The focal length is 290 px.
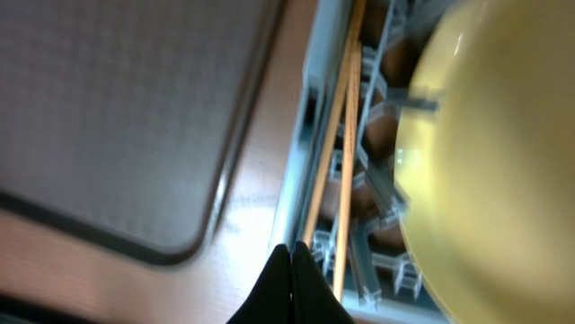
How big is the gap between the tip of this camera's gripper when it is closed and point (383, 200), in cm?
9.2

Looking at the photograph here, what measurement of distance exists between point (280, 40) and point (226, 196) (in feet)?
0.446

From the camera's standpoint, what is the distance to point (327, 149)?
216 millimetres

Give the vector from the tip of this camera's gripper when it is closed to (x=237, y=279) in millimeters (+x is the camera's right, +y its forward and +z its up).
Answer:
(-44, 177, -76)

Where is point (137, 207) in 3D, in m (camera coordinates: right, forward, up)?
(-0.137, 0.269, -0.043)

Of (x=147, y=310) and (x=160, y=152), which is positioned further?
(x=147, y=310)

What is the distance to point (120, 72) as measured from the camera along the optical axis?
9.62 inches

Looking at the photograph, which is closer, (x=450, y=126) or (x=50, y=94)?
(x=450, y=126)

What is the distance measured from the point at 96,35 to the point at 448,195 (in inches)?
11.98

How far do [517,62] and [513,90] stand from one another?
17mm

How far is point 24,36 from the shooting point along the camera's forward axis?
0.812 feet

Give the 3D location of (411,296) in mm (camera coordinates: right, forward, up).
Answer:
(104, 238, -112)

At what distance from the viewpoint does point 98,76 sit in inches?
9.74

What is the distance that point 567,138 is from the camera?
7.01 inches

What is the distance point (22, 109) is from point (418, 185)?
34.3 cm

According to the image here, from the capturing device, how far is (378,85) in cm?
20.8

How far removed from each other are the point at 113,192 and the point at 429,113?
0.274m

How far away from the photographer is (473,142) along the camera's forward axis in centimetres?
19.8

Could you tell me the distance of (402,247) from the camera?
24.1 cm

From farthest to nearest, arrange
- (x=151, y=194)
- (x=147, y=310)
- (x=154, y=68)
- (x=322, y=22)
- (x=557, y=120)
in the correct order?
(x=147, y=310) > (x=151, y=194) > (x=154, y=68) > (x=557, y=120) > (x=322, y=22)

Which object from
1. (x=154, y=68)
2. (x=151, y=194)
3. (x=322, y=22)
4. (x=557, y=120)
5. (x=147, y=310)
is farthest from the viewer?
(x=147, y=310)

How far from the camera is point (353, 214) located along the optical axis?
0.242m

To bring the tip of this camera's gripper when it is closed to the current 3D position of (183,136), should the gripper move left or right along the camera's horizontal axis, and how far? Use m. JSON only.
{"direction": "left", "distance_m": 0.086}

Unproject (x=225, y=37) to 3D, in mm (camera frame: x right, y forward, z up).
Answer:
(-47, 229, 97)

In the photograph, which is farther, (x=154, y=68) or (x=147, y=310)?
(x=147, y=310)

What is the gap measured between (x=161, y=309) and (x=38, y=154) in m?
0.189

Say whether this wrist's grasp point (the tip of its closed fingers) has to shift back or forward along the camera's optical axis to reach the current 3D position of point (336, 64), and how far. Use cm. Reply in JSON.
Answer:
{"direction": "forward", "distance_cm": 8.9}
